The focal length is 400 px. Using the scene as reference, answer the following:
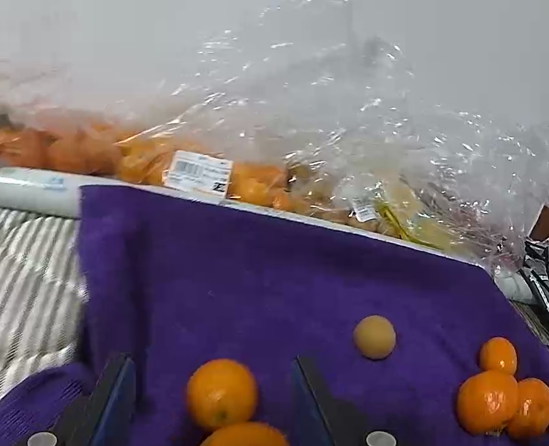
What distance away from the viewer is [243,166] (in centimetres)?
36.3

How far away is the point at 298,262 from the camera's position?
0.297 m

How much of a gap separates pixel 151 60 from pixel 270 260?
0.696 ft

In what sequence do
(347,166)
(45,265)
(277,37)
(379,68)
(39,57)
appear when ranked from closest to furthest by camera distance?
(45,265) < (39,57) < (277,37) < (347,166) < (379,68)

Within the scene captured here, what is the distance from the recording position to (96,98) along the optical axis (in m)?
0.337

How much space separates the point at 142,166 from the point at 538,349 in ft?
1.240

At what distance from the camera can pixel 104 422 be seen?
0.076 meters

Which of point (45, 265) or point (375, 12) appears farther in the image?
point (375, 12)

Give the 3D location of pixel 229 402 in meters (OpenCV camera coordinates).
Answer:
(-0.017, 0.074, 0.152)

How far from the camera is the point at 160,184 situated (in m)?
0.341

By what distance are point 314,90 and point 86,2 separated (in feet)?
0.805

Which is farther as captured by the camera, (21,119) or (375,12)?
(375,12)

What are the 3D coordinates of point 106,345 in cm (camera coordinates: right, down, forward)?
(-7.3, 5.3, 15.6)

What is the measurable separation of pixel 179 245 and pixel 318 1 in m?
0.243

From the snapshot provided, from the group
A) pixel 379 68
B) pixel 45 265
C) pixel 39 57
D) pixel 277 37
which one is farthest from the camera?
pixel 379 68

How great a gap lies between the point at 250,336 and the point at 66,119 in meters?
0.271

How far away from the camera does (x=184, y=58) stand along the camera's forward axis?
34.0cm

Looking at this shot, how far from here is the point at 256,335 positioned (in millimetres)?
227

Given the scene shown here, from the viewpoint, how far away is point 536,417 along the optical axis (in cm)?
19.8

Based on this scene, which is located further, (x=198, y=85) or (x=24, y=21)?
(x=198, y=85)

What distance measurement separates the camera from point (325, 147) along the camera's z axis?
39.8 centimetres

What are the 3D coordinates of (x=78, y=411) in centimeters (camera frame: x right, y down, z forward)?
(-4.5, 4.4, 7.8)

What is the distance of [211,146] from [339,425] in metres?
0.316
